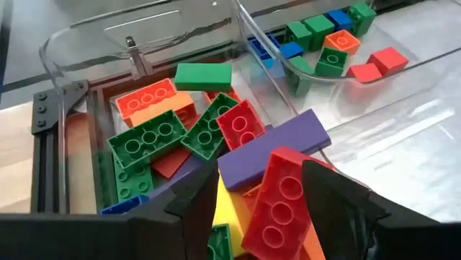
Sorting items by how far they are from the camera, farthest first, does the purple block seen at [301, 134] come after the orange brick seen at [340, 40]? yes
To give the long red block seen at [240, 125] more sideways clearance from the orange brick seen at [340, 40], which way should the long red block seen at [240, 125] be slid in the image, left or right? left
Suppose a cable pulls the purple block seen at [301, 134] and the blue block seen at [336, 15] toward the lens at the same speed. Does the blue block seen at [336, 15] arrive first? no
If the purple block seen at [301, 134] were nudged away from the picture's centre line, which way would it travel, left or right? right
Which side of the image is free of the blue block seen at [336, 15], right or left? left
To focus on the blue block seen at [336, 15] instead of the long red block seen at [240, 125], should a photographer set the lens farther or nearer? farther
